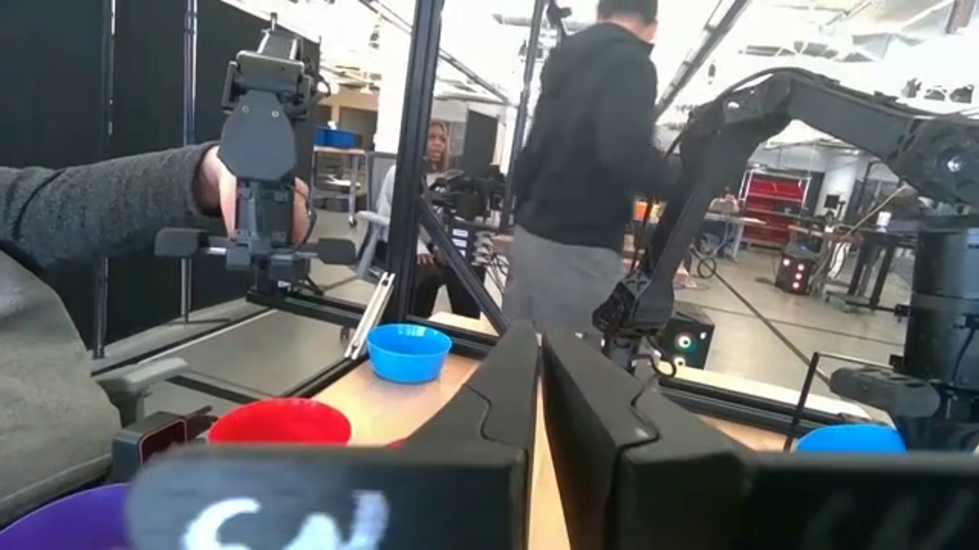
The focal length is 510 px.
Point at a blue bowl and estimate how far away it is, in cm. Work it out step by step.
Pixel: (413, 364)
Edges: (369, 353), (447, 353)
Span in pixels = 447 - 369 = 78 px
Physical span ~ 9.0 cm
Distance from the camera = focal length * physical span / span in pixels = 510 * 9.0 / 78 = 58.8 cm
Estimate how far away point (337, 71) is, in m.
3.452
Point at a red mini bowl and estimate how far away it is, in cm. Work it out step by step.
Pixel: (273, 420)
Edges: (216, 421), (349, 421)
Span in pixels = 349 - 216 = 133 px
Physical span ~ 10.1 cm
Distance from the camera = focal length * physical span / span in pixels = 510 * 10.1 / 133 = 38.7 cm
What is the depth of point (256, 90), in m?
0.390
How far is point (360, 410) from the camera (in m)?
0.523
